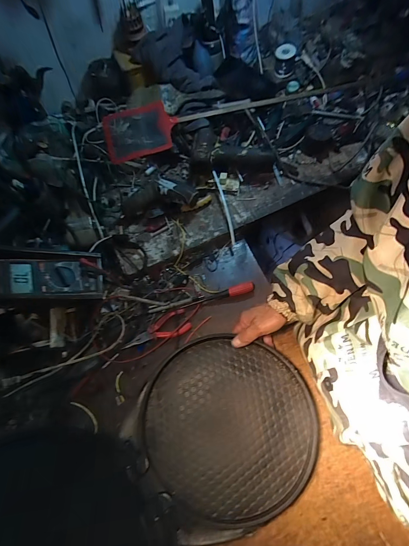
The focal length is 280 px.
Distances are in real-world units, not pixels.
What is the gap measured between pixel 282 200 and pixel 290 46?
0.467 m

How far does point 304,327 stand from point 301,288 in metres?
0.095

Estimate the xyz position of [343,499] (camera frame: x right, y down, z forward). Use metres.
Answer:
(0.236, 0.385, 0.442)

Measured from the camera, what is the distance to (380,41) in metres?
0.843

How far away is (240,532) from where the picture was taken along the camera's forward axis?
0.384 m

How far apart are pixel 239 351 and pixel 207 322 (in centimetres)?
10.2

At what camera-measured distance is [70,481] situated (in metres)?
0.363

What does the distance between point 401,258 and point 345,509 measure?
1.477ft

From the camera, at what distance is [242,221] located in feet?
2.173

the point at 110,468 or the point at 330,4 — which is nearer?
the point at 110,468

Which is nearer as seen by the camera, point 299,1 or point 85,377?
point 85,377

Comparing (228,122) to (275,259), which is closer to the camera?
(228,122)

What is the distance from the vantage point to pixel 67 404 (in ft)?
1.665

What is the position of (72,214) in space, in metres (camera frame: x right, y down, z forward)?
(-0.301, -0.129, 0.650)

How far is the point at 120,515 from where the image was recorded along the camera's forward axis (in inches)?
14.51

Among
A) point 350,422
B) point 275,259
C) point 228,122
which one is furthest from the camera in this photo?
point 275,259

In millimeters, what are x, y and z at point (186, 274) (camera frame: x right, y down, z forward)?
(-40, 6, 632)

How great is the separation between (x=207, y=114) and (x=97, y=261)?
17.81 inches

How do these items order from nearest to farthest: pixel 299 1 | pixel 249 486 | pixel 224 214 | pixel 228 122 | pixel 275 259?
pixel 249 486
pixel 224 214
pixel 228 122
pixel 299 1
pixel 275 259

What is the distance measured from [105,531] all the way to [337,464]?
0.388 meters

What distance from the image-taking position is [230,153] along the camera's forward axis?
673 millimetres

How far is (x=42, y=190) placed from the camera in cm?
61.2

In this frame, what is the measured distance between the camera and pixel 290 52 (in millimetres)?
818
